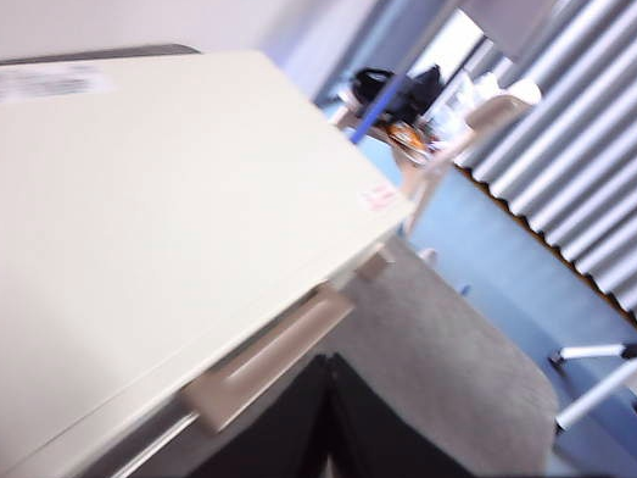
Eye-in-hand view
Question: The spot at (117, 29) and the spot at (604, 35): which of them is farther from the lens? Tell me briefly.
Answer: That would be the spot at (604, 35).

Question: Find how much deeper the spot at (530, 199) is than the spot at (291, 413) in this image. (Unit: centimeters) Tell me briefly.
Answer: The gap is 288.4 centimetres.

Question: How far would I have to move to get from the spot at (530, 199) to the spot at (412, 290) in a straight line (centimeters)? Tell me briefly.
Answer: It's about 246.1 centimetres.

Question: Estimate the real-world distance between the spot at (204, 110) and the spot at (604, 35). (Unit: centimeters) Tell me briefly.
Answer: They're about 264.9 centimetres apart.

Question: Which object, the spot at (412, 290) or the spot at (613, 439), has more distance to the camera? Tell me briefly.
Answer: The more distant is the spot at (613, 439).

